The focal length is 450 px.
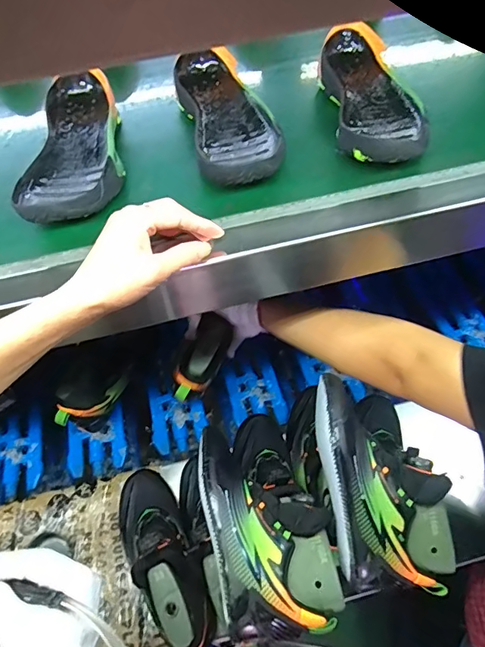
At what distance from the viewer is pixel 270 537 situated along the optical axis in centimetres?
46.4

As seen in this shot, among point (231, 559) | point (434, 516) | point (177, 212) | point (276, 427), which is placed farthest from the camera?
point (276, 427)

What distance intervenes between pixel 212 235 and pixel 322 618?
38.0cm

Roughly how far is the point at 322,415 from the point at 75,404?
1.289 ft

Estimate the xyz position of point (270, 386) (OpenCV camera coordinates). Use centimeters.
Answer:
(5.1, 11.3, 79.6)

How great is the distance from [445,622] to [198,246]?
1.020 m

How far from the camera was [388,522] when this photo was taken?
46.8cm

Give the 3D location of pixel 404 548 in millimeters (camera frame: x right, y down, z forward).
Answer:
(169, 234, 463)

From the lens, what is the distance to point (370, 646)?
3.504 ft

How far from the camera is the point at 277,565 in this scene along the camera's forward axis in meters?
0.445

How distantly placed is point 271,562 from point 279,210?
35.6cm

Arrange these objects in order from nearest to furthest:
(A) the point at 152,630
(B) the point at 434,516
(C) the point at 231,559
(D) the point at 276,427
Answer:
(C) the point at 231,559, (B) the point at 434,516, (A) the point at 152,630, (D) the point at 276,427

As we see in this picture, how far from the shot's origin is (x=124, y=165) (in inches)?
19.66

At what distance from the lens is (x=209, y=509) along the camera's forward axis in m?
0.477

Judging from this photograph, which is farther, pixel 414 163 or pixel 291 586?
pixel 414 163

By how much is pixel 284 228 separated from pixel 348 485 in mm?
278

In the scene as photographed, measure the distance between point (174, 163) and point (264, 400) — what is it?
428 millimetres

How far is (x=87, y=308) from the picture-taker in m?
0.345

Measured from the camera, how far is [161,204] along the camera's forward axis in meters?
0.387

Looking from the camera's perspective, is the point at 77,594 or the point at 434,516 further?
the point at 434,516

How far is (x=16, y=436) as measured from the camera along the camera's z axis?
75.9 cm

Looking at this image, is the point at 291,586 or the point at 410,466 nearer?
the point at 291,586

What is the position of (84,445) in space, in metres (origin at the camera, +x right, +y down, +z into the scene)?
(-0.262, 0.203, 0.739)
